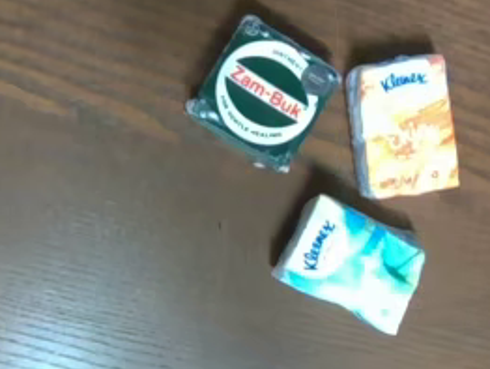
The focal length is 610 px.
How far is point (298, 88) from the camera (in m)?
0.326
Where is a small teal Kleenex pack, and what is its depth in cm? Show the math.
Location: (350, 263)
Endpoints: (296, 233), (414, 290)
Size in the image = √((414 - 296)² + (290 - 233)²) = 131 px
Physical size ≈ 7.3 cm
Distance from the camera = focal length × physical size / size in the image = 610 × 7.3 / 131 = 34.0 cm
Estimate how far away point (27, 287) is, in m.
0.332
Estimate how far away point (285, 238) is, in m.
0.351
